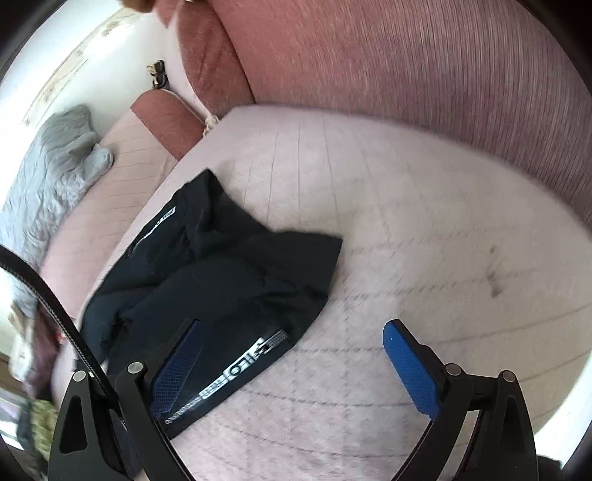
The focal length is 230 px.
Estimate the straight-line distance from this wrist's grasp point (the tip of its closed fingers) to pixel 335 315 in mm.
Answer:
24

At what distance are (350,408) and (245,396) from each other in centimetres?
7.3

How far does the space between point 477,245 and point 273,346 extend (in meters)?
0.139

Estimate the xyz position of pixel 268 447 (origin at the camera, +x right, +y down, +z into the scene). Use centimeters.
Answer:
(-1.5, 12.4, 10.5)

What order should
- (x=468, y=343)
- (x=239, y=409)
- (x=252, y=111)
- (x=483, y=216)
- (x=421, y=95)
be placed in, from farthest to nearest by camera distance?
(x=252, y=111) > (x=421, y=95) > (x=239, y=409) > (x=483, y=216) > (x=468, y=343)

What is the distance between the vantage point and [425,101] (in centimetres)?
18.0

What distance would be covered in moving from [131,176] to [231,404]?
530mm

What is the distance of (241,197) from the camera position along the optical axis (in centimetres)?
24.3

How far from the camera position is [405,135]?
0.555ft

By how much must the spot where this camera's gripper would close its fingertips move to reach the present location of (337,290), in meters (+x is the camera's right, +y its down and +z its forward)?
(0.027, -0.013, 0.009)

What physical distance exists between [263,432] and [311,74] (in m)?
0.455

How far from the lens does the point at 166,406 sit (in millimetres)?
61

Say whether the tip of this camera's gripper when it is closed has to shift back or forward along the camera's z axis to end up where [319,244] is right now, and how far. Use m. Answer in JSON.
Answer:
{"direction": "forward", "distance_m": 0.023}

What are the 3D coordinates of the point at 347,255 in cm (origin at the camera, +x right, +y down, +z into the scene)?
(3.5, 0.2, 14.7)

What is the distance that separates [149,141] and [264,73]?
305 mm

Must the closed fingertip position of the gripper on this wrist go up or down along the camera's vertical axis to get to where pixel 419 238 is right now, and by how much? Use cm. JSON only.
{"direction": "up", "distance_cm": 4.5}

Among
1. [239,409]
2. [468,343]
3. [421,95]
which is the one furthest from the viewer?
[421,95]

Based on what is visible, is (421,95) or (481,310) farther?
(421,95)

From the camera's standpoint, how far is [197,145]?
461mm

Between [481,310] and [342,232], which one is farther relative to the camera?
[342,232]

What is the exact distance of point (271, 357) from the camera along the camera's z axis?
132mm

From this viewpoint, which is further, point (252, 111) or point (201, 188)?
point (252, 111)

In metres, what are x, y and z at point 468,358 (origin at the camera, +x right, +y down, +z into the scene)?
(0.090, 0.054, 0.081)

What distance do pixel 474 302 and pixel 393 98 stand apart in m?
0.249

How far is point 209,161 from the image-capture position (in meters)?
0.358

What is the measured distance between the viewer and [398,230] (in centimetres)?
13.5

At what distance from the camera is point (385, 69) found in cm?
19.7
